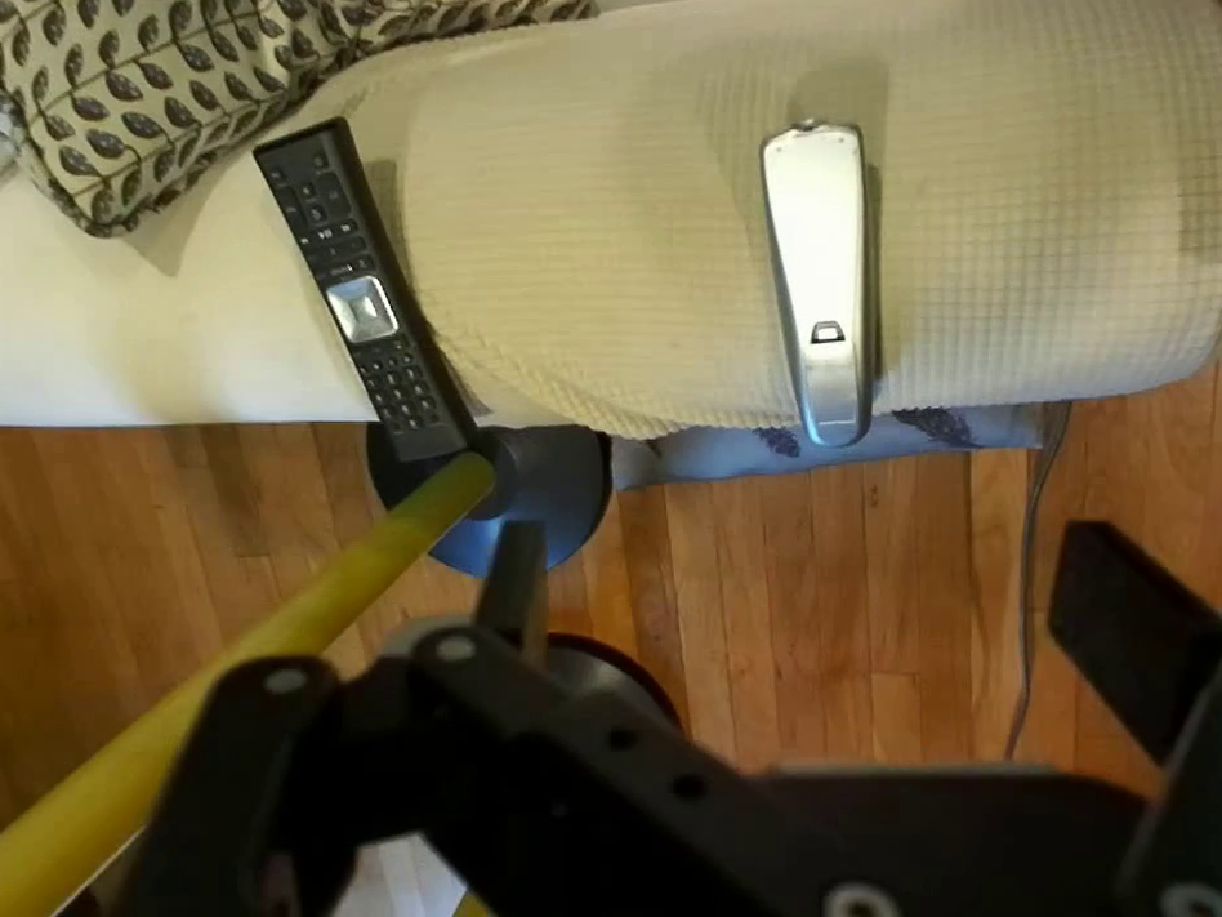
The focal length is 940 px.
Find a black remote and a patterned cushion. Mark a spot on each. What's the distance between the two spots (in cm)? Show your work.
Black remote: pixel (310, 164), depth ≈ 47.6 cm
Patterned cushion: pixel (126, 80), depth ≈ 50.0 cm
Offset in the image plane ≈ 11.6 cm
Depth offset = 50.0 − 47.6 = 2.4 cm
Distance = √(offset in the image plane² + depth offset²) = √(11.6² + 2.4²) = 11.8 cm
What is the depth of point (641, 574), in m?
1.280
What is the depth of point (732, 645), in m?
1.276
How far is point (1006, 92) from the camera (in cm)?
44.5
